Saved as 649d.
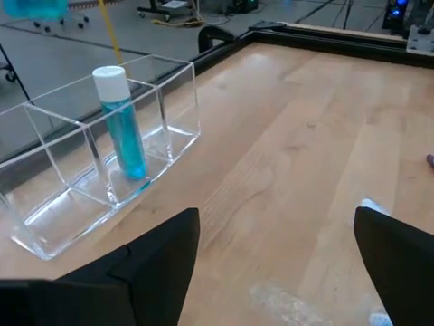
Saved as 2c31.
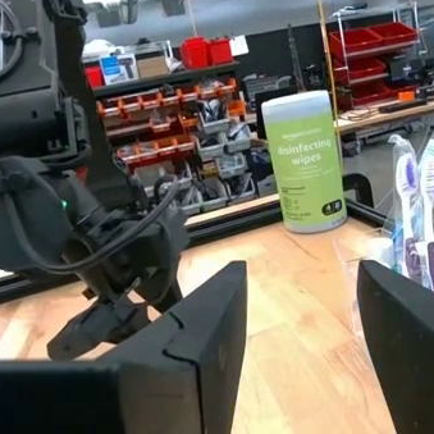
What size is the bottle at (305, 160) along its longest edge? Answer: 0.214m
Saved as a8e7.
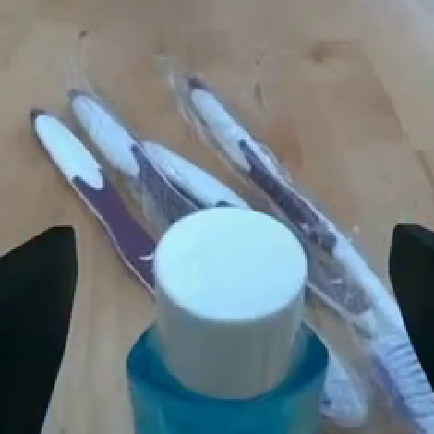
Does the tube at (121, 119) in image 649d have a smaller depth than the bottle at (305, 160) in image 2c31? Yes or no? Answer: Yes
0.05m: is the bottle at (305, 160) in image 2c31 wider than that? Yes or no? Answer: Yes
